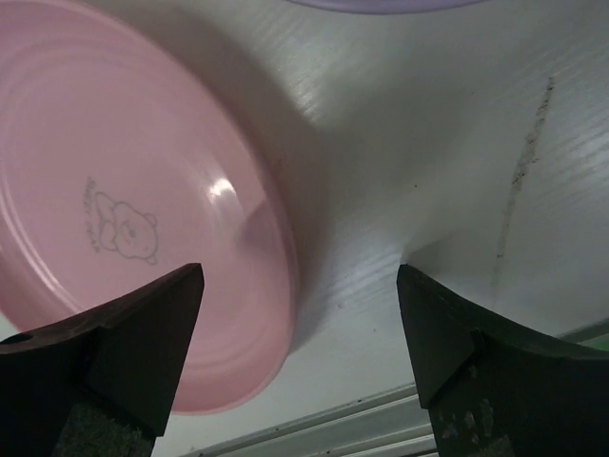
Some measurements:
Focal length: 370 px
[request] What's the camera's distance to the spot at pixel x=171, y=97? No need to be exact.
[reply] 14cm
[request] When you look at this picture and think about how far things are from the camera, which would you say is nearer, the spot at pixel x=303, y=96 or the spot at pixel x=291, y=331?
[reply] The spot at pixel x=303, y=96
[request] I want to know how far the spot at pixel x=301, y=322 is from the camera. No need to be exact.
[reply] 18cm
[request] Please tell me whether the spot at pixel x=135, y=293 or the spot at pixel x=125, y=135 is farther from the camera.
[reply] The spot at pixel x=125, y=135
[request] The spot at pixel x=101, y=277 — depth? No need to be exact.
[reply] 21cm
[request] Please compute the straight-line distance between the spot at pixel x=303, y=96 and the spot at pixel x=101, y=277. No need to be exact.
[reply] 16cm
